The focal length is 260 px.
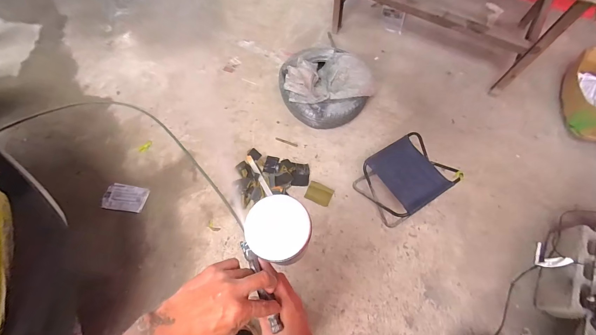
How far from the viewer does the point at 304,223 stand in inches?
12.29

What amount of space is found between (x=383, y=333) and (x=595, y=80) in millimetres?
1823

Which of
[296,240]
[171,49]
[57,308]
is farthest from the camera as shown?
[171,49]

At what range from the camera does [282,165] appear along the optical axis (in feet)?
4.861

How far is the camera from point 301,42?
1.955m

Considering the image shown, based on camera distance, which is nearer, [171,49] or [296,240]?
[296,240]

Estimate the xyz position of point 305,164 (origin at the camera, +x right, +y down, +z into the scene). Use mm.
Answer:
(45, -15, 1490)

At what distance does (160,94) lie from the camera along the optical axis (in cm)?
171.1

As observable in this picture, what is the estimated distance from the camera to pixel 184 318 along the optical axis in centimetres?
29.4

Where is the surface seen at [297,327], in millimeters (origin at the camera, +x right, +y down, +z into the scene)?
(-1, 232, 376)

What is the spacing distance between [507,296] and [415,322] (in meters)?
0.466

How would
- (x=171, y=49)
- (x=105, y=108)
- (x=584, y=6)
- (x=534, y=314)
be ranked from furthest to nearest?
1. (x=171, y=49)
2. (x=105, y=108)
3. (x=534, y=314)
4. (x=584, y=6)

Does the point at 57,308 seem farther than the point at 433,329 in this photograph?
No

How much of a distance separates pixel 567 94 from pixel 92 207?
9.004 ft

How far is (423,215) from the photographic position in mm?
1385

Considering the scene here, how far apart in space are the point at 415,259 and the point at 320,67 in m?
1.241

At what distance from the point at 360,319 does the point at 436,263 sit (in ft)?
1.538

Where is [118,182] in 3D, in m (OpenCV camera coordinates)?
(-1.008, 0.086, 1.457)

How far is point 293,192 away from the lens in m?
1.459

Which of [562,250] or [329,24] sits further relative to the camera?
[329,24]

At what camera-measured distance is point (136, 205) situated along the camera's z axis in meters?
1.414

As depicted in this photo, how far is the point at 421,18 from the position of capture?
1.736 m

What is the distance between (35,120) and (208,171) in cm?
130.5
